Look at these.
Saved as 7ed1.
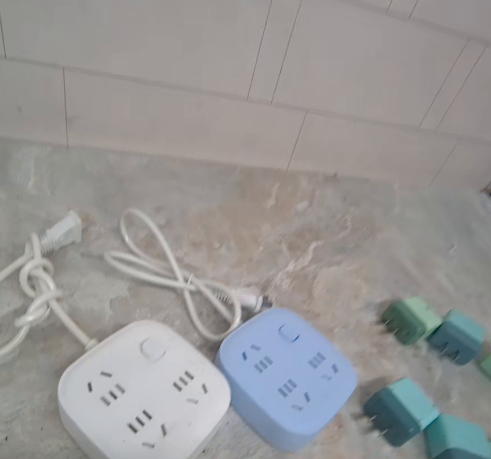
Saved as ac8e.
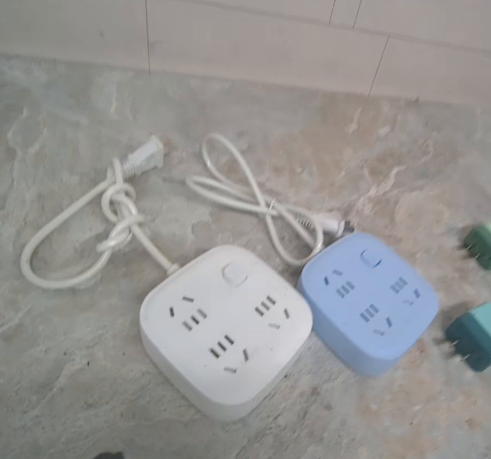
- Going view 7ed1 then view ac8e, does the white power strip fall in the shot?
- no
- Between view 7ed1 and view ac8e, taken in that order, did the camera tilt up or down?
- down
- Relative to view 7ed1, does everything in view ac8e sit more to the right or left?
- right
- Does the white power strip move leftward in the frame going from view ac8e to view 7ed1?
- yes
